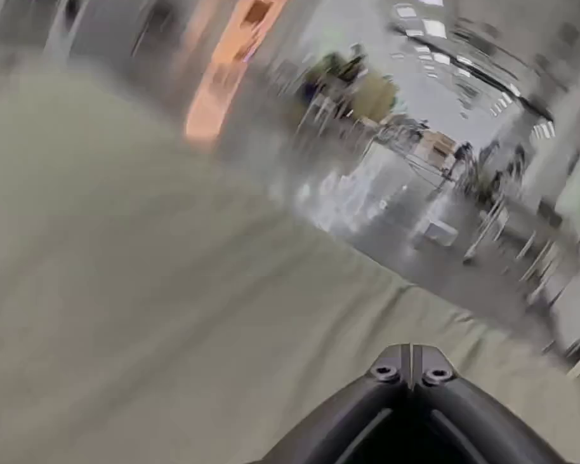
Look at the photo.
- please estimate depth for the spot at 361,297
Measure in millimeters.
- ~766 mm
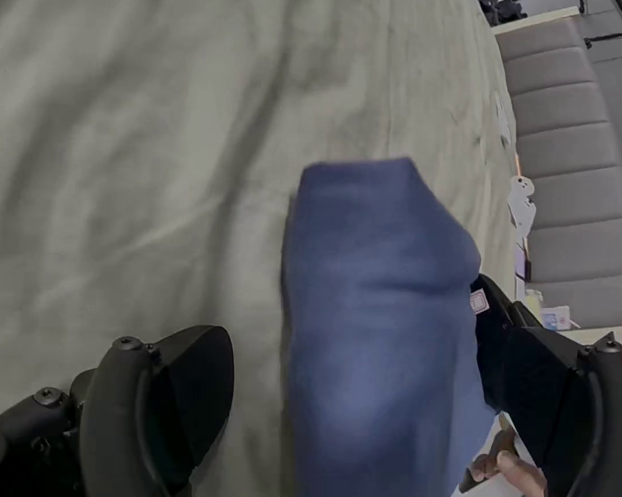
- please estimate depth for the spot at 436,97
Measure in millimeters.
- ~294 mm
